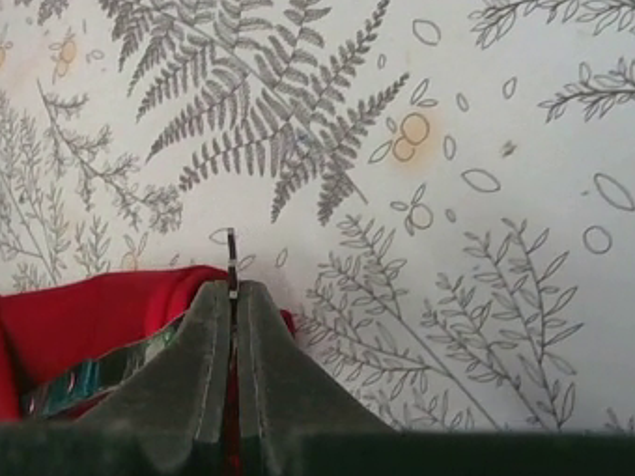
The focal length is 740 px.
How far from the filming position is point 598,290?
0.172 metres

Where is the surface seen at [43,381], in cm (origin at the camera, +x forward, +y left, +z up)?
(29.3, 11.2, -5.9)

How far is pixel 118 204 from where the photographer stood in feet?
0.911

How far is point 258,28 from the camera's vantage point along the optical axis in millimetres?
241

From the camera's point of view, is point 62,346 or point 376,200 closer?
point 376,200

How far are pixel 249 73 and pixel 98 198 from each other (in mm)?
88

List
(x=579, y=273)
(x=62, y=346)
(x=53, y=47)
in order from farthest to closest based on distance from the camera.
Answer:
1. (x=53, y=47)
2. (x=62, y=346)
3. (x=579, y=273)

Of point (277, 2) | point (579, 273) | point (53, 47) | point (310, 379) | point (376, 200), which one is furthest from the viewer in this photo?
point (53, 47)

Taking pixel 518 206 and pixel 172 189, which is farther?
pixel 172 189

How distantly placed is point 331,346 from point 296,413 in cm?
13.2

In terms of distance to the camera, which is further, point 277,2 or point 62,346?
point 62,346

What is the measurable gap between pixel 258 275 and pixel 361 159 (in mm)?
51

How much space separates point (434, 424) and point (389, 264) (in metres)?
0.043

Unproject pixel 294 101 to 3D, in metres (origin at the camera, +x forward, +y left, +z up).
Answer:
(0.229, 0.008, 0.043)

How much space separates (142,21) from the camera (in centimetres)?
27.8

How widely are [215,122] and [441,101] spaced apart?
0.085 metres

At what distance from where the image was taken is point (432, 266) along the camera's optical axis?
19.7 centimetres

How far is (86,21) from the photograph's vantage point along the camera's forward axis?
0.301 metres

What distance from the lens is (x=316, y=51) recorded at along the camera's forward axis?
0.740 ft

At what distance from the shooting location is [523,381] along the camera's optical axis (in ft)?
0.592

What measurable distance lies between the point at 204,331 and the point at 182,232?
0.481 feet

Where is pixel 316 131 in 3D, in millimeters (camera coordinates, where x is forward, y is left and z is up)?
(223, 1, 32)

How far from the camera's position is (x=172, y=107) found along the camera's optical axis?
0.263 m
